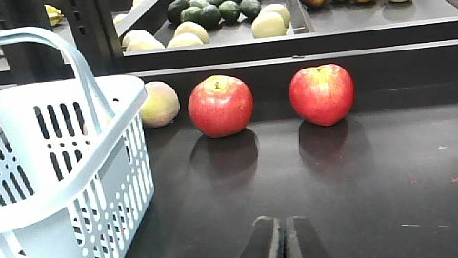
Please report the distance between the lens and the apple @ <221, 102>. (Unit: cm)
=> Estimated at 68.5 cm.
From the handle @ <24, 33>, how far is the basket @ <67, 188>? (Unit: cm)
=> Roughly 13.6 cm in a straight line.
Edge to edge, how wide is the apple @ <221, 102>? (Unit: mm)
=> Best guess: 97 mm.
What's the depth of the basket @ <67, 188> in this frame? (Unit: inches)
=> 14.1 in or so.
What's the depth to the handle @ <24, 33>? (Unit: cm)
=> It's 39.0 cm away.
